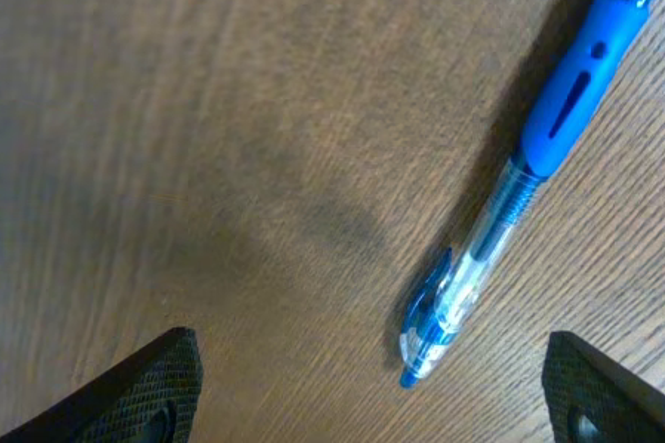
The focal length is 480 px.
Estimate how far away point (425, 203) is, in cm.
13.2
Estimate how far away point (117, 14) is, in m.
0.113
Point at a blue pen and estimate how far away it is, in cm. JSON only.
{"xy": [448, 294], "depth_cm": 13.7}
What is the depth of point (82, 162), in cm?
13.5
